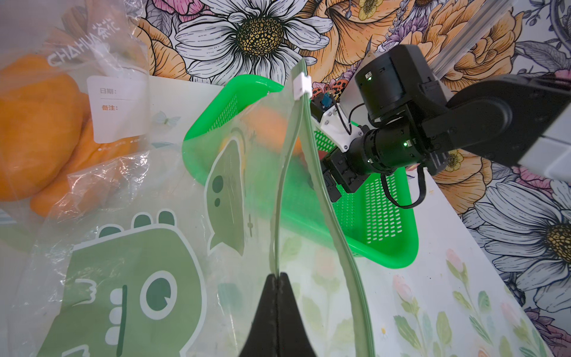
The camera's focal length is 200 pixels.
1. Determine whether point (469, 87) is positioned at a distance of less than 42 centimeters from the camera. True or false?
True
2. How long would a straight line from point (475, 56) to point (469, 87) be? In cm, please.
59 centimeters
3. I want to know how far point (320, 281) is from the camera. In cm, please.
33 centimeters
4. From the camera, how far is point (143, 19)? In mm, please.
366 millimeters
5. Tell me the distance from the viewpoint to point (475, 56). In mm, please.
568 millimeters
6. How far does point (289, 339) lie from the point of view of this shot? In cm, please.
6 centimeters
